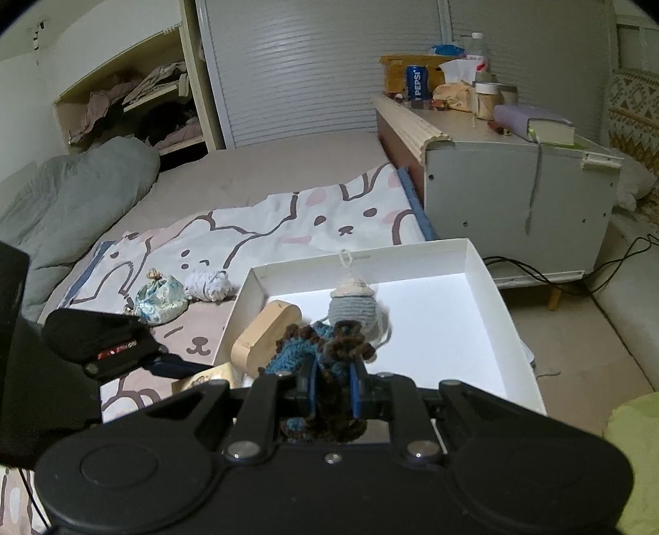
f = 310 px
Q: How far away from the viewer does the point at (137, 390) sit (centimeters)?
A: Roughly 30.5 cm.
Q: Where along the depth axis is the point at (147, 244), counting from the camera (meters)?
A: Roughly 0.598 m.
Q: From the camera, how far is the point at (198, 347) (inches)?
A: Roughly 13.6 in.
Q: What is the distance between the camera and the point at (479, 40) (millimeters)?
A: Roughly 544 mm.
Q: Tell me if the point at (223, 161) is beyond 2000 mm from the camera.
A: No.
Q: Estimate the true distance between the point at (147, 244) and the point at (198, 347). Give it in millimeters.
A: Roughly 400 mm.
